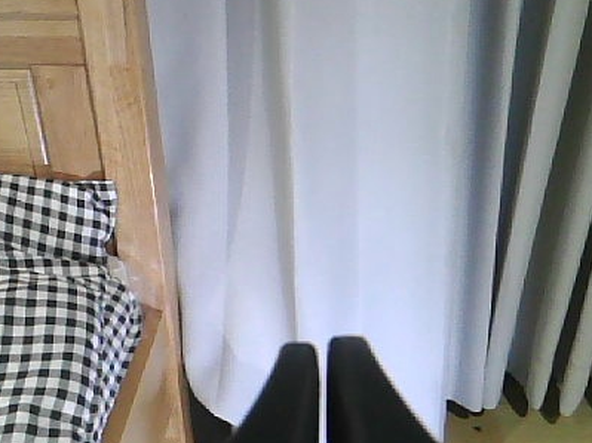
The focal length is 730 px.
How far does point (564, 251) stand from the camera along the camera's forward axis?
3.873 ft

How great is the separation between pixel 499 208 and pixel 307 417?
1.125m

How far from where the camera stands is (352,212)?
1.023m

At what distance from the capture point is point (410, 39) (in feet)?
3.038

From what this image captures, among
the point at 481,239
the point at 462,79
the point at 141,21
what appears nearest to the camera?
the point at 141,21

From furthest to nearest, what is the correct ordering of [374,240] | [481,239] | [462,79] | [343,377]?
[481,239] → [374,240] → [462,79] → [343,377]

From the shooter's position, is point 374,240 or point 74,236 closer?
point 74,236

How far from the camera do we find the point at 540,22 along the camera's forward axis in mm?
1019

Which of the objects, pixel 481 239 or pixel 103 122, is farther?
pixel 481 239

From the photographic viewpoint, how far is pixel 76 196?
0.906 metres

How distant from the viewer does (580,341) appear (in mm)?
1257

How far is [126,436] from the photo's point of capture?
0.843 meters

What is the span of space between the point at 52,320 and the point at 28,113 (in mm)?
268

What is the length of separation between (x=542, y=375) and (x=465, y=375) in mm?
141

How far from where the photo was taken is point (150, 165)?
0.907 metres

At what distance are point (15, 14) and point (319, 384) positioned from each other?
827mm

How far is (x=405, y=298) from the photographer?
3.512 ft

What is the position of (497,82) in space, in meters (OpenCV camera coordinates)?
(0.285, -0.196, 1.028)

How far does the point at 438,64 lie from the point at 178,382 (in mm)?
581

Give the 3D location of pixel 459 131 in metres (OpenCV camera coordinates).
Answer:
(0.218, -0.121, 0.974)

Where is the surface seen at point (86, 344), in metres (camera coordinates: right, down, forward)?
(-0.213, 0.126, 0.763)

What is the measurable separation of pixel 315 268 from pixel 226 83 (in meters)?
0.281

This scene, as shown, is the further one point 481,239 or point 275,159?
point 481,239
